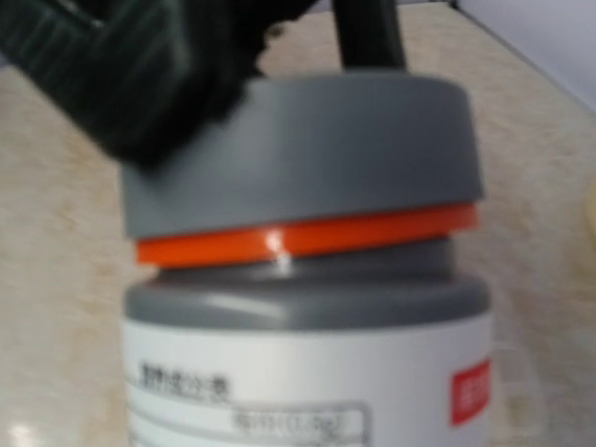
### Give me the depth of the spot at pixel (x=233, y=349).
1: 5.3 centimeters
2: 21.5 centimeters
3: 43.4 centimeters
4: 10.6 centimeters
1

### Give me the depth of the spot at pixel (x=459, y=42).
1: 69.8 centimeters
2: 111.8 centimeters
3: 43.6 centimeters
1

### Give me the depth of the spot at pixel (x=46, y=107).
1: 56.0 centimeters
2: 29.2 centimeters
3: 15.3 centimeters
1

### Give me the depth of the spot at pixel (x=482, y=144).
1: 33.7 centimeters
2: 52.9 centimeters
2

### Give me the depth of the spot at pixel (x=569, y=41).
1: 63.2 centimeters
2: 100.5 centimeters
3: 39.7 centimeters
4: 24.9 centimeters
1

